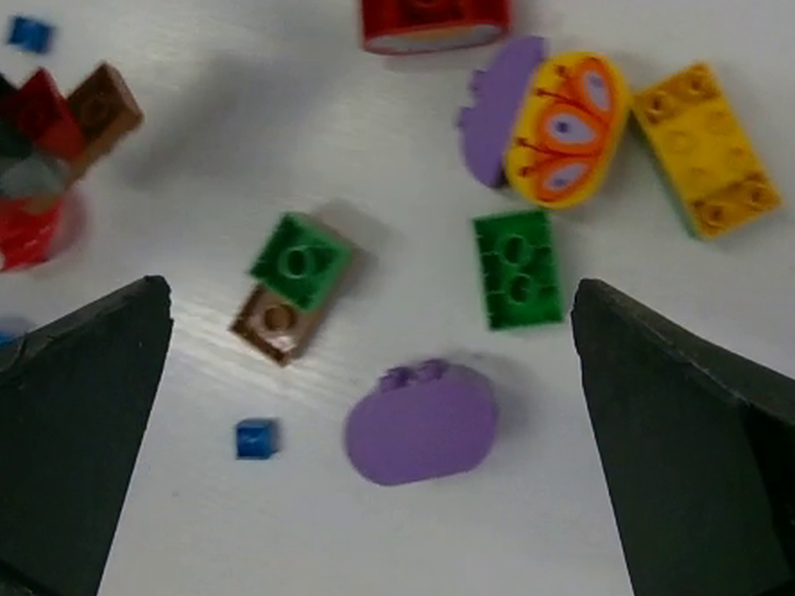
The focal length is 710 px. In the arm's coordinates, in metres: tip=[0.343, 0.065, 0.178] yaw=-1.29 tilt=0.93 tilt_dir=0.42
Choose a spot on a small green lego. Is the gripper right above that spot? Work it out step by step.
Small green lego: at (516, 253)
Spot straight below the gripper: (456, 263)
Gap right in the picture ≈ 0.027 m
Gap up in the picture ≈ 0.006 m
Picture right, in the arm's axes = (cos(yaw), sin(yaw)) = (cos(-1.29), sin(-1.29)) = (0.277, -0.961)
Picture up, in the arm's axes = (-sin(yaw), cos(yaw)) = (0.961, 0.277)
Move = gap right * picture right + gap up * picture up = 0.027 * (0.277, -0.961) + 0.006 * (0.961, 0.277) = (0.013, -0.024) m
Goal = tip + move = (0.343, 0.065) + (0.013, -0.024) = (0.356, 0.041) m
Distance to move = sqrt(0.013^2 + (-0.024)^2) = 0.027 m
Lined up (within 0.02 m)? 0.027 >= 0.02, so no
